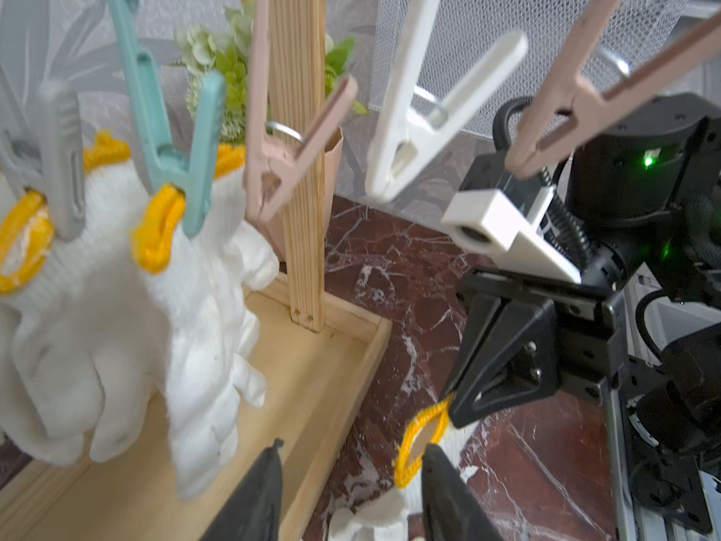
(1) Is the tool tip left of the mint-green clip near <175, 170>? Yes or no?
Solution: No.
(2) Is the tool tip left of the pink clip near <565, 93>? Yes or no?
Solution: Yes.
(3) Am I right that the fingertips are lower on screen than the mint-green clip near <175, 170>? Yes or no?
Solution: Yes.
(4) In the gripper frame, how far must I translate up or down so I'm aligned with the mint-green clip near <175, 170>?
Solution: Up 69 mm.
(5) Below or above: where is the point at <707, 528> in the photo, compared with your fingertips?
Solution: Below.
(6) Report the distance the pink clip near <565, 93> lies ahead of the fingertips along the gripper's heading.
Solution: Roughly 47 mm.
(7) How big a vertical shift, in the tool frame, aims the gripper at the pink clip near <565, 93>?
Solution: Up 92 mm.
